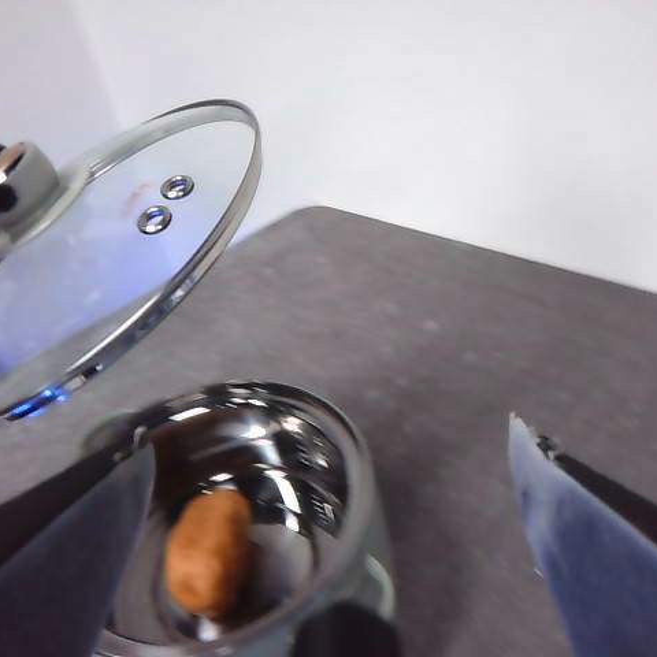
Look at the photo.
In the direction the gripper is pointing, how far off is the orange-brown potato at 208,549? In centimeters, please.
23.5 centimeters
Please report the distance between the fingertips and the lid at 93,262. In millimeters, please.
192 millimeters
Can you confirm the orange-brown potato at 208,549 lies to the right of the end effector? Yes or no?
no
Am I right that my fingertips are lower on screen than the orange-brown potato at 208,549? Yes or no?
no
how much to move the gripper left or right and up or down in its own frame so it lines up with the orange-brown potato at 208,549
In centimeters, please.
8.9 centimeters left, then 23.2 centimeters down
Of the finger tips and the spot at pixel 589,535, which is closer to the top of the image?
the finger tips
